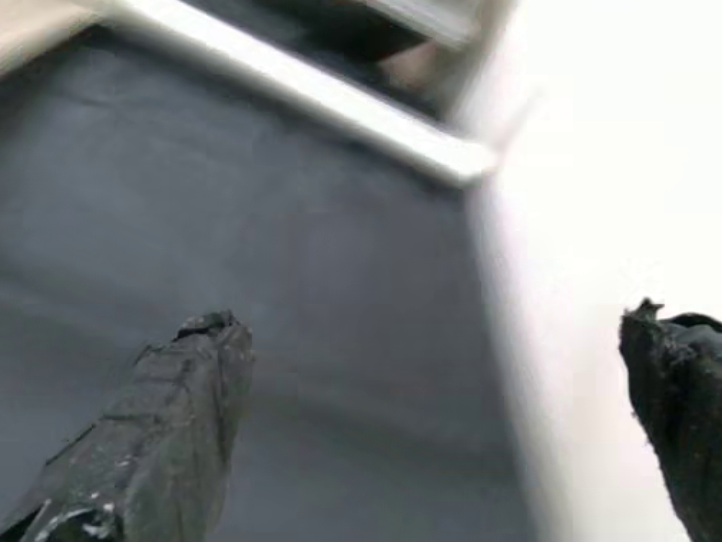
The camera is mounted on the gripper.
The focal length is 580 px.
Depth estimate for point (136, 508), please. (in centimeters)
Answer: 6.3 cm
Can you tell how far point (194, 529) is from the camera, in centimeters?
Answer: 7.6 cm
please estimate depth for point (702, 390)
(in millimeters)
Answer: 78 mm
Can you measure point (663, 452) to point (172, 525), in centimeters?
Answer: 7.1 cm
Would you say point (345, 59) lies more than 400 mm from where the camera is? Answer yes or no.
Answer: yes
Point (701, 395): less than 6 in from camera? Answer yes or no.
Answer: yes
